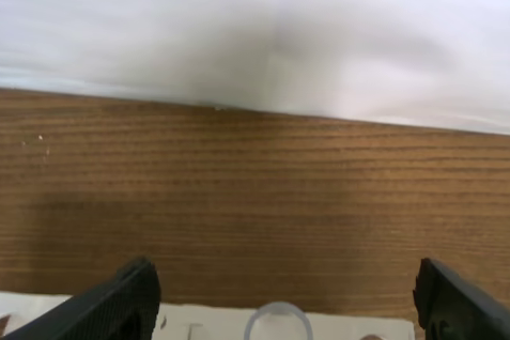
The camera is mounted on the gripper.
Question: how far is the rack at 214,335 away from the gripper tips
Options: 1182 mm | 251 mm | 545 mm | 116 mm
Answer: 116 mm

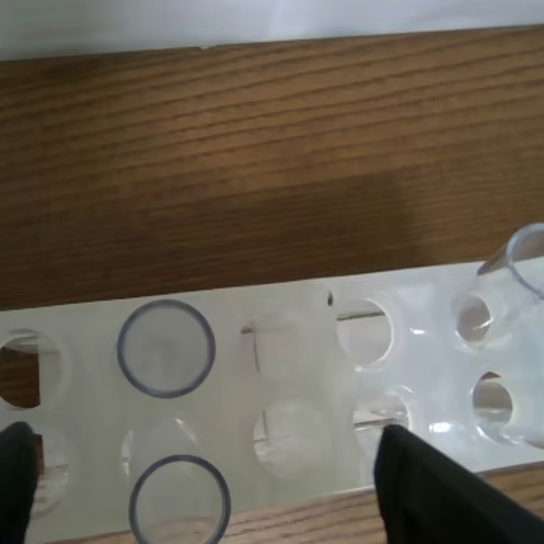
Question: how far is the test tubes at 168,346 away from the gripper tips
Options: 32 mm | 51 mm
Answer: 32 mm

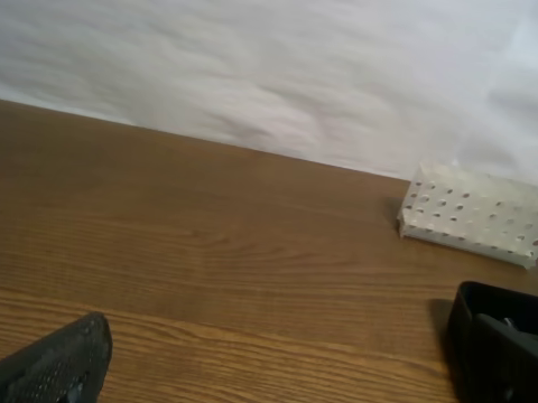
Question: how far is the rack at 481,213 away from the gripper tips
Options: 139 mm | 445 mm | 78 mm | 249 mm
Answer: 445 mm

